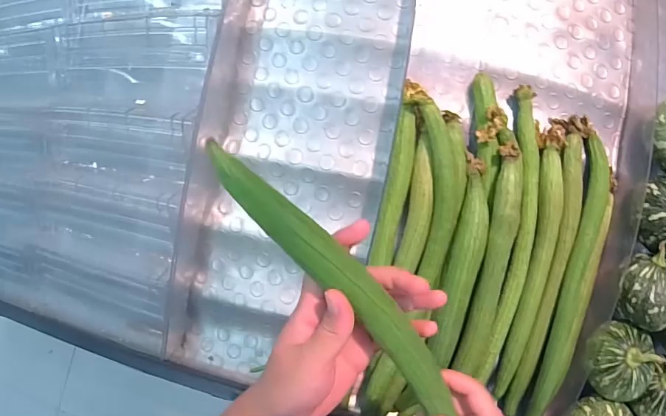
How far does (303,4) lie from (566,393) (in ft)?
2.184

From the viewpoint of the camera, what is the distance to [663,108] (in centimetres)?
47.1

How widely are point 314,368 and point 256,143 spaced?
408 millimetres

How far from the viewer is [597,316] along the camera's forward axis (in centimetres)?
55.0

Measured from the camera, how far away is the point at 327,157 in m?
0.626

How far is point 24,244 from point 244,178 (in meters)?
0.662

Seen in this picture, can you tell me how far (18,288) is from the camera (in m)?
0.697

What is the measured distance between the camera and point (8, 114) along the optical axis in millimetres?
681

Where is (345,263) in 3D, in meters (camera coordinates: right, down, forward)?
(0.008, 0.036, 0.295)

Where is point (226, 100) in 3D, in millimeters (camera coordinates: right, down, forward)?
(-149, -158, 632)

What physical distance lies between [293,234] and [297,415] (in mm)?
137

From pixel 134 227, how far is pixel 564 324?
637 mm

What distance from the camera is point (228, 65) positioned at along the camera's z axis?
61.1cm

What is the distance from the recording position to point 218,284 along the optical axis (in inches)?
25.71

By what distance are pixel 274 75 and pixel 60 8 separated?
42.2 centimetres

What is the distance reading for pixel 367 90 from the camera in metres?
0.610

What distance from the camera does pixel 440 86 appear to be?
1.934ft

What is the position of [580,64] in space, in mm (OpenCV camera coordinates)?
(351, -216, 554)
